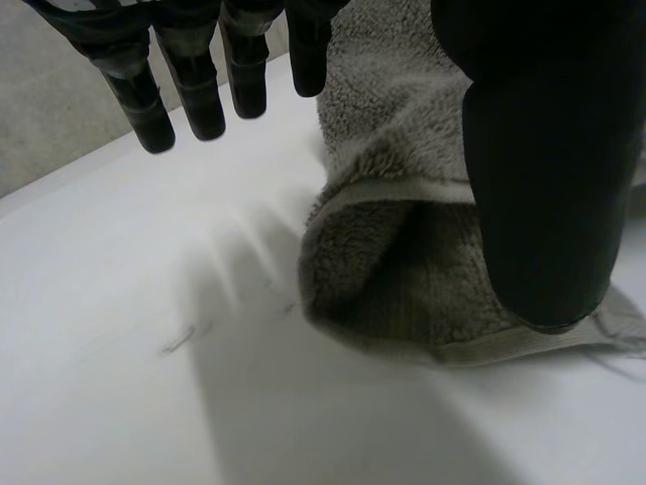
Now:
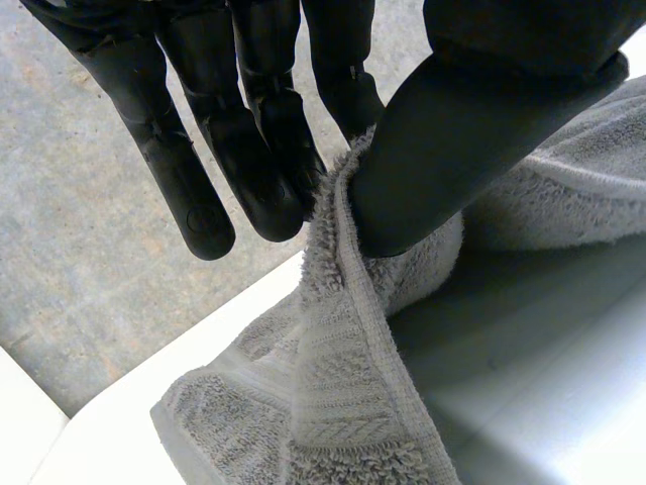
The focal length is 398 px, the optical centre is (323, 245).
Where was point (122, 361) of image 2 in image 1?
[33, 165]
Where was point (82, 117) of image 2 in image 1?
out of view
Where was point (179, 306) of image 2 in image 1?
[96, 117]
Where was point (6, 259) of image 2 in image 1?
out of view
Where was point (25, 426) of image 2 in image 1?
out of view
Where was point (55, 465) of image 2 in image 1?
out of view
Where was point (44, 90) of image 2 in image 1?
out of view
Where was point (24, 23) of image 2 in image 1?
out of view
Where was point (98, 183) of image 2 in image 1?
out of view
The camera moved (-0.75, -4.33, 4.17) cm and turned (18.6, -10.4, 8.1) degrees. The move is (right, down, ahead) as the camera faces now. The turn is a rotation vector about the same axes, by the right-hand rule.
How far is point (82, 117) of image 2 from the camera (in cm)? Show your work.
Match in image 1: out of view, so can't triangulate
Depth ~ 58.9 cm
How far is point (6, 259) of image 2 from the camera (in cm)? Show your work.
Match in image 1: out of view, so can't triangulate
Depth ~ 57.6 cm
